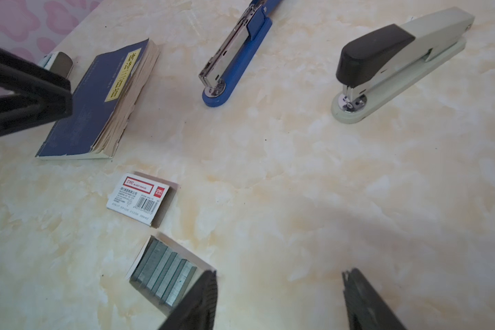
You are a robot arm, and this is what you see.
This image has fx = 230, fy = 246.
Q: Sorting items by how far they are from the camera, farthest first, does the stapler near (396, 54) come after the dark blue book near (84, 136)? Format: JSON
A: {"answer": "yes"}
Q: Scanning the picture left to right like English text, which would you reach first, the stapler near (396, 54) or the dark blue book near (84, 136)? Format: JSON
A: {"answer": "the dark blue book"}
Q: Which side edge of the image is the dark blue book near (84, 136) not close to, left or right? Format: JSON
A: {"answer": "right"}
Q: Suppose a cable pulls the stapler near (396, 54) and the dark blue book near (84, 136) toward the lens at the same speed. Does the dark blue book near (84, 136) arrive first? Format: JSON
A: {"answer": "no"}
